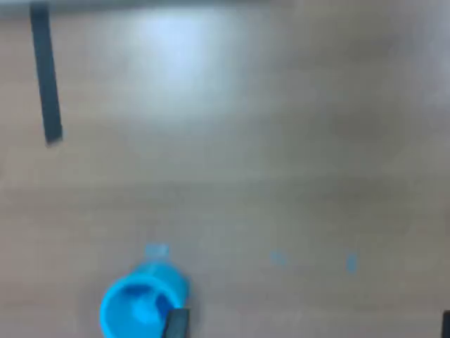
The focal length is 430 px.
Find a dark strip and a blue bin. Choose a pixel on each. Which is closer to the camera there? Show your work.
Dark strip: pixel (38, 10), depth ≈ 52.6 cm
Blue bin: pixel (136, 304), depth ≈ 58.0 cm
Comparison: 52.6 < 58.0
Answer: dark strip
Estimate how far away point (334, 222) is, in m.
0.547
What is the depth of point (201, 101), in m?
0.531
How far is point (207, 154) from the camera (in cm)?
54.3
